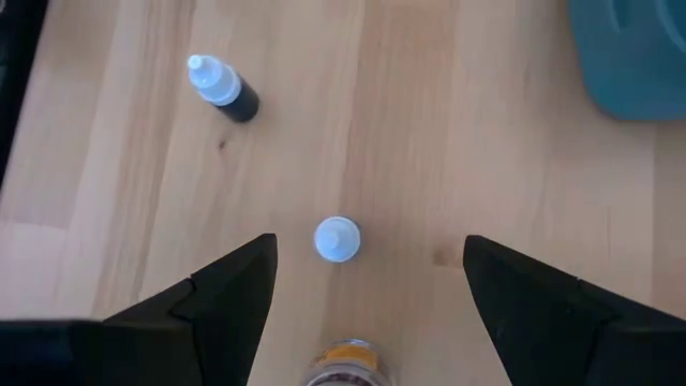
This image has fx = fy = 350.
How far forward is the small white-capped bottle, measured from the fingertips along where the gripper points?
0.017 m

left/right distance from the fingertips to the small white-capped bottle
Left: 0.012 m

